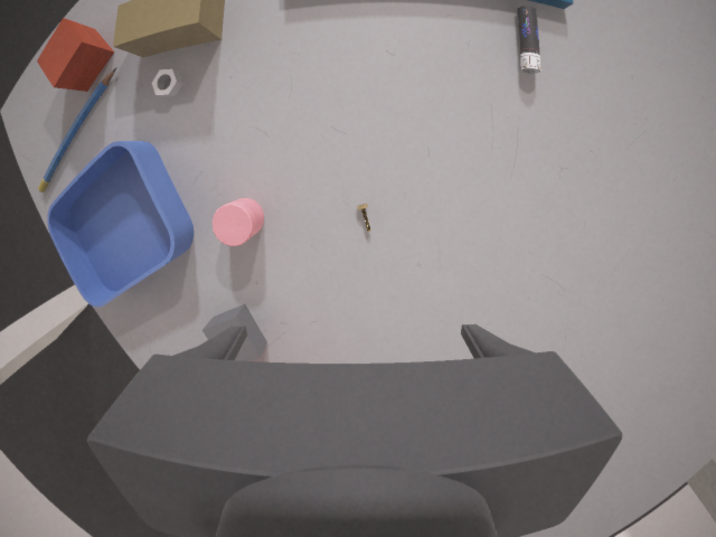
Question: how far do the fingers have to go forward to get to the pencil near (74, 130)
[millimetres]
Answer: Estimated 111 millimetres.

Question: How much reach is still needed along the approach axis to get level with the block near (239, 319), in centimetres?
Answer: I'd say 9.3 centimetres.

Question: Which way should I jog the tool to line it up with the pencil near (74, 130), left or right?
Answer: For the pencil near (74, 130), it's left.

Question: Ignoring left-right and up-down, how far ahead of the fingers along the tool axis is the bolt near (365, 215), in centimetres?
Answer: The bolt near (365, 215) is 10.7 centimetres ahead.

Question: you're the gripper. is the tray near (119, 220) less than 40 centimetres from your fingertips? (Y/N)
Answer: Y

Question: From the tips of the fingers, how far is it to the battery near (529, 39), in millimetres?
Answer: The gap is 221 millimetres.

